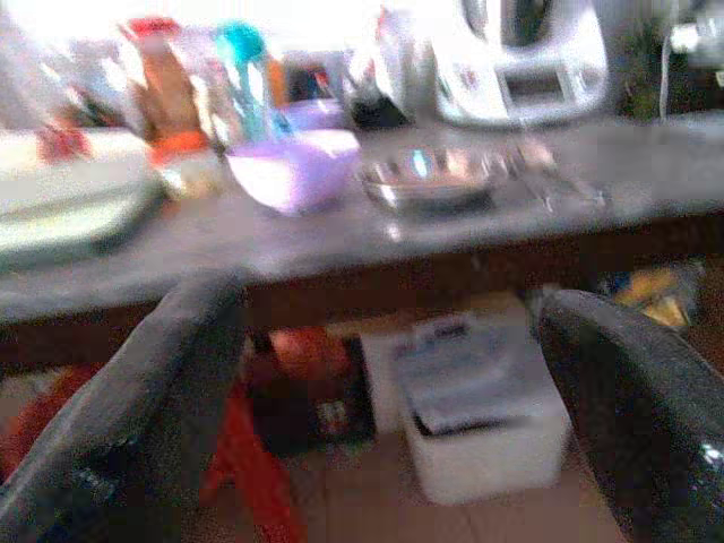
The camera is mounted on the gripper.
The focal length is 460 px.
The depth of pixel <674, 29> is 0.818 m.
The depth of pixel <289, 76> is 0.900 m.
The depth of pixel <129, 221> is 0.469 m.
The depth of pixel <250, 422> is 0.674 m.
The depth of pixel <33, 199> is 0.506 m.
